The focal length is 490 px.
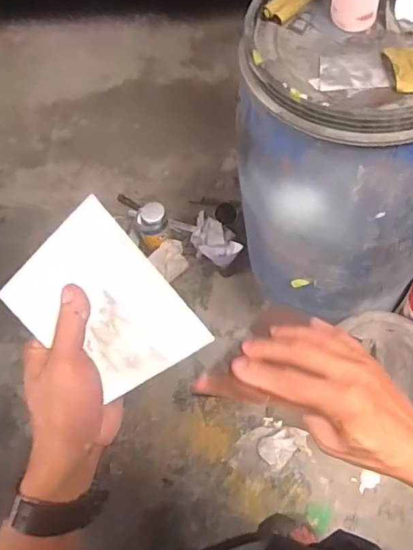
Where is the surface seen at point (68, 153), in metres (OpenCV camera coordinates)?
(-0.556, -0.505, 2.189)

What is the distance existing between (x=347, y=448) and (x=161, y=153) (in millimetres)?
1975

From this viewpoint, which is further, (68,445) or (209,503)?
(209,503)

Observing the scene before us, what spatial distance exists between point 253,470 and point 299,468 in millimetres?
133

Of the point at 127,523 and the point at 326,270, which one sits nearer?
the point at 326,270

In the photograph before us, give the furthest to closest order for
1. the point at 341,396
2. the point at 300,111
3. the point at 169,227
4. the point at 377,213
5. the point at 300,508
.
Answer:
the point at 169,227
the point at 300,508
the point at 377,213
the point at 300,111
the point at 341,396

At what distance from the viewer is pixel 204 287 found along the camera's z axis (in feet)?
5.663

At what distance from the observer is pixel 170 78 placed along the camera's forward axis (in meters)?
2.323

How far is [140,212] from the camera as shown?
1710 mm

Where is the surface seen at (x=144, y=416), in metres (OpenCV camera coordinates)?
(-0.182, 0.445, 1.558)

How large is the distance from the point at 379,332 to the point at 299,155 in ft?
1.810

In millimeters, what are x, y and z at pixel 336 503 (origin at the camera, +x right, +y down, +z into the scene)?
(381, 669, 1352)

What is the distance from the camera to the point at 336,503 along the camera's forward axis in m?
1.352

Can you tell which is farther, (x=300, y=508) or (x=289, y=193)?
(x=300, y=508)

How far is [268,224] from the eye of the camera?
1013 millimetres

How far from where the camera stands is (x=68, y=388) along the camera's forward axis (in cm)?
35.7

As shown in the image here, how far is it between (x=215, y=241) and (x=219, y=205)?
15.4 cm

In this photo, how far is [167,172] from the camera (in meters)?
1.989

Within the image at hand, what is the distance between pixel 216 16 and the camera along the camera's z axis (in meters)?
2.475

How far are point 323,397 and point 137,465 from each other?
134.3cm

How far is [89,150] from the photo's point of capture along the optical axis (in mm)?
2180

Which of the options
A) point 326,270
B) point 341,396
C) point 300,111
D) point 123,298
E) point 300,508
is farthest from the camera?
point 300,508

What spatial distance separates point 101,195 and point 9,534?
6.054 ft
